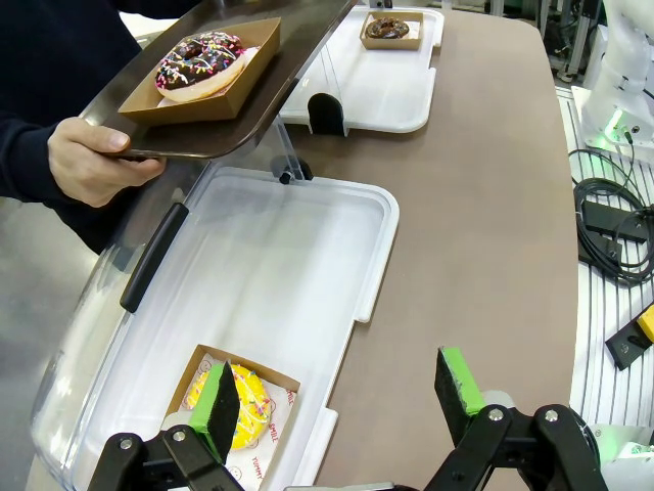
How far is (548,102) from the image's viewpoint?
21.64 inches

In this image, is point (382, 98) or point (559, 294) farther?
point (382, 98)

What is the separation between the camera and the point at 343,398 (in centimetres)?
37.2

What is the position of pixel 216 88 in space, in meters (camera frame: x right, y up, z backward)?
(-0.097, 0.143, -0.295)

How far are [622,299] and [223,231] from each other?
669 millimetres

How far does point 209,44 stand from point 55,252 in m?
2.196

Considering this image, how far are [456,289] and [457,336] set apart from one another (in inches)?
2.20

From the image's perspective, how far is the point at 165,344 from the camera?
43.0 cm

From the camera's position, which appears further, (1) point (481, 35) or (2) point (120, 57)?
(1) point (481, 35)

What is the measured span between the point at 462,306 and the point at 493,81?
456 millimetres

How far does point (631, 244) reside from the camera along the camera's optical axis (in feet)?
1.733

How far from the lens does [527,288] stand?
396mm

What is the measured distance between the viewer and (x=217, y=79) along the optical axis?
0.298 meters

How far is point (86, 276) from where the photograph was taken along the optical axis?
1.702m

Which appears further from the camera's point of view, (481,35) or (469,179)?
(481,35)

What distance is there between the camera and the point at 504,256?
1.388 feet

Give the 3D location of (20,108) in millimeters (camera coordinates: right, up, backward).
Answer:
(-470, 219, -398)
